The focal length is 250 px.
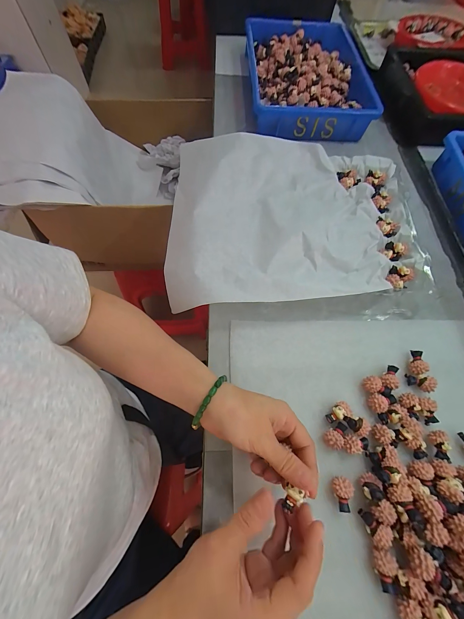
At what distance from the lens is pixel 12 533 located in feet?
0.48

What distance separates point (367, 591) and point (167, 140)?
937 millimetres

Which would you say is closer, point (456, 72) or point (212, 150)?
point (212, 150)

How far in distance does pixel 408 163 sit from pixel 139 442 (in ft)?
2.36

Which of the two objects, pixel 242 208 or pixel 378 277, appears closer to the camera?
pixel 378 277

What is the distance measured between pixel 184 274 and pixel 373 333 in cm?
27.0

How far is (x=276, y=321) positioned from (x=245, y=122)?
0.48 metres

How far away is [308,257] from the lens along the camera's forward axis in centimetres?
33.1

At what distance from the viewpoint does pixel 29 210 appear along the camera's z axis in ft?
1.48

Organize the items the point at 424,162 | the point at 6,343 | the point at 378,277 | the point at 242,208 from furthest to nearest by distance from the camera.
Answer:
the point at 424,162, the point at 242,208, the point at 378,277, the point at 6,343

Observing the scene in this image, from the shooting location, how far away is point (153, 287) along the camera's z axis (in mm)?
739

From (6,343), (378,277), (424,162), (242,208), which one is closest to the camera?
(6,343)

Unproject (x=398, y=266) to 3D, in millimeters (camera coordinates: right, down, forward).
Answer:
(236, -61, 349)

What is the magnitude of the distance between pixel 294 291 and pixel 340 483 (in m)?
0.21

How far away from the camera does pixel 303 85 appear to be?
0.49 metres

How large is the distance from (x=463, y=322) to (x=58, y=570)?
51.4cm

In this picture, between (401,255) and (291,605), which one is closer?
(291,605)

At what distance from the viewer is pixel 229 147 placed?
0.39 meters

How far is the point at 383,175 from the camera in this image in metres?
0.42

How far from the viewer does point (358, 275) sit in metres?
0.34

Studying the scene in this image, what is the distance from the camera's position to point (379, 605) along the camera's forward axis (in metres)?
0.23

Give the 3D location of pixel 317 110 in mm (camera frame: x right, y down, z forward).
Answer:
(160, -373, 463)

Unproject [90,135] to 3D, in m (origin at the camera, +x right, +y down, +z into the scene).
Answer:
(-0.314, -0.386, 0.547)
